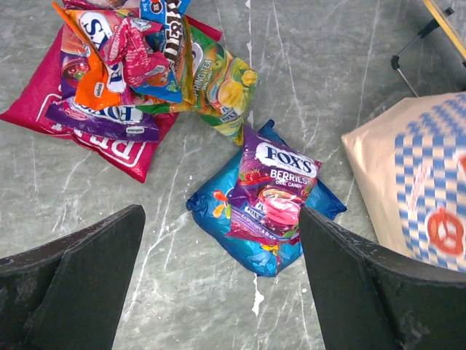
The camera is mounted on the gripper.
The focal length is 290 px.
fingertip plane to the purple berry-candy packet at pixel [273, 189]	149mm.
the purple berry-candy packet at pixel [273, 189] lateral side vs the fingertips	Right.
sideways move to the paper bag at pixel [415, 175]	Right 228mm.
finger-to-red-pink packet at pixel [44, 109] gap	325mm.
forward gap from the jaw tips along the tool axis to the paper bag at pixel [415, 175]	152mm.
